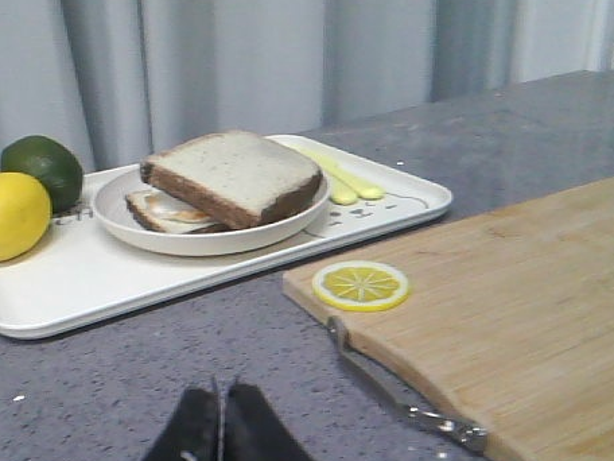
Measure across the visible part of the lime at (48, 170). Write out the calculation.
Physical size ≈ 7.6 cm
Endpoints: (13, 141), (79, 197)
Size in the image = √((79 − 13)² + (197 − 141)²) = 87 px
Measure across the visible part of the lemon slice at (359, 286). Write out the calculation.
Physical size ≈ 5.9 cm
Endpoints: (311, 286), (410, 286)
Size in the image = 410 − 311 = 99 px
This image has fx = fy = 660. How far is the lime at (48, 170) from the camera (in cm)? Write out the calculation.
Depth = focal length × physical size / size in the image = 660 × 7.6 / 87 = 57.7 cm
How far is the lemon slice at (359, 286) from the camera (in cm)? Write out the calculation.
Depth = focal length × physical size / size in the image = 660 × 5.9 / 99 = 39.3 cm
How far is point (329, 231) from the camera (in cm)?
52.8
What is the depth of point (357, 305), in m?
0.38
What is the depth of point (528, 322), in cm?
36.6
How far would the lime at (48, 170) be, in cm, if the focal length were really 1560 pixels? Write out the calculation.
Depth = focal length × physical size / size in the image = 1560 × 7.6 / 87 = 136.3 cm
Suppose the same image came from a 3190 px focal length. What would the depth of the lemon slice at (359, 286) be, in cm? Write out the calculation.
Depth = focal length × physical size / size in the image = 3190 × 5.9 / 99 = 190.1 cm
